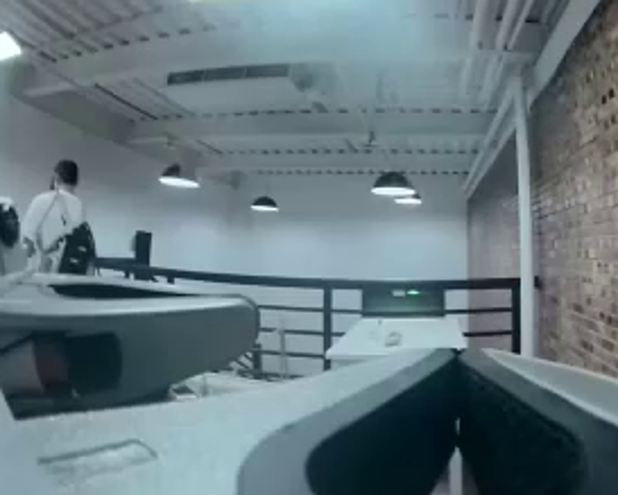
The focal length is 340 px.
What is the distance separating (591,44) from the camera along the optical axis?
3.421 ft

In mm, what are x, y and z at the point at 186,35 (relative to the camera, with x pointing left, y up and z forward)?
(1235, 1794, 2891)

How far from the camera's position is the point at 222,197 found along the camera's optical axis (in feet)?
25.406

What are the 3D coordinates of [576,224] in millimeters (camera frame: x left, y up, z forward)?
(-1403, 72, 1449)

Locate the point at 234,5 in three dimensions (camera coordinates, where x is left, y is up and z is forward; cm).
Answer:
(74.4, 183.7, 246.7)

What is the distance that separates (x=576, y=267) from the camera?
57.98 inches

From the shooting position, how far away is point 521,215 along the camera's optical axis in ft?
6.619

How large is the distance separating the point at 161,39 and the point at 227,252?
4954 mm

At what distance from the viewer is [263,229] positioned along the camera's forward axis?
731.8 centimetres

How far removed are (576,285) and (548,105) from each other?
4.106 feet

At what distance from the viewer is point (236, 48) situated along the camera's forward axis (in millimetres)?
2696

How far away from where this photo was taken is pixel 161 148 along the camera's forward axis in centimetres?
629.7

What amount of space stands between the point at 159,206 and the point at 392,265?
14.191 ft

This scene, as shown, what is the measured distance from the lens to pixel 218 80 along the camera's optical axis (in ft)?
10.477

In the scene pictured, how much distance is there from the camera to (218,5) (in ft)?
8.163

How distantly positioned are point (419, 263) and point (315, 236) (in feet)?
6.874

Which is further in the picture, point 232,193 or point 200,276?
point 232,193

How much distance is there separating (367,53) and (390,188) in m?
1.807

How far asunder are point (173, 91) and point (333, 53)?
1.931 metres

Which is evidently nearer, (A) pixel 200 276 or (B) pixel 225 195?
(A) pixel 200 276
